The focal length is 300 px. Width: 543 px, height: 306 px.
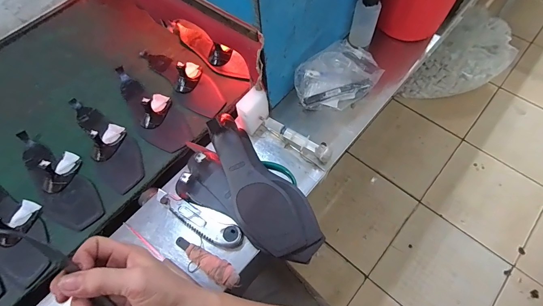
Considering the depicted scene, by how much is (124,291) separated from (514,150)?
1750mm

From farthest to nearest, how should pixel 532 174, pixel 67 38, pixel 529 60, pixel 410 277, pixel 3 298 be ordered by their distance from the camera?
pixel 529 60 → pixel 532 174 → pixel 410 277 → pixel 67 38 → pixel 3 298

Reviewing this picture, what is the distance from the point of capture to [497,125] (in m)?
1.525

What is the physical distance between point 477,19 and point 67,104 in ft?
5.590

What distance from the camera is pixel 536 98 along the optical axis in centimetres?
157.0

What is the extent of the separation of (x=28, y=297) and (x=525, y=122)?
6.562 ft

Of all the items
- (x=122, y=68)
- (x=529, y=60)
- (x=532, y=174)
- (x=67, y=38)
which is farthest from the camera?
(x=529, y=60)

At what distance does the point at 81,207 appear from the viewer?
52.8cm

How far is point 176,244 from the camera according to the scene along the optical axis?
476mm

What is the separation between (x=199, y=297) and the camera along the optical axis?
11.72 inches

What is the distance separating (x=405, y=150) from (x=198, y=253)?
1.267 m

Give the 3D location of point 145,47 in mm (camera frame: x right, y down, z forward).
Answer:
(-296, -248, 710)

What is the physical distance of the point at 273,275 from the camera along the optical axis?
496 mm

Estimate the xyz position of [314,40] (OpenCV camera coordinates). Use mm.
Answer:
(79, -206, 554)

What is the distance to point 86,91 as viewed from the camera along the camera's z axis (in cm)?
66.3

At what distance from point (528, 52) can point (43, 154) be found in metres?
2.251

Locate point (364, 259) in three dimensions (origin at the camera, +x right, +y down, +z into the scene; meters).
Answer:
(0.383, 0.437, 1.237)

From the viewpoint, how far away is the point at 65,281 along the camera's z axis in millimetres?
248

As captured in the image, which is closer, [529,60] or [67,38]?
[67,38]

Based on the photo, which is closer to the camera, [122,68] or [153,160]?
[153,160]

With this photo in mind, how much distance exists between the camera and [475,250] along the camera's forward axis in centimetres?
122.5

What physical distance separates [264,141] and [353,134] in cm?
16.4
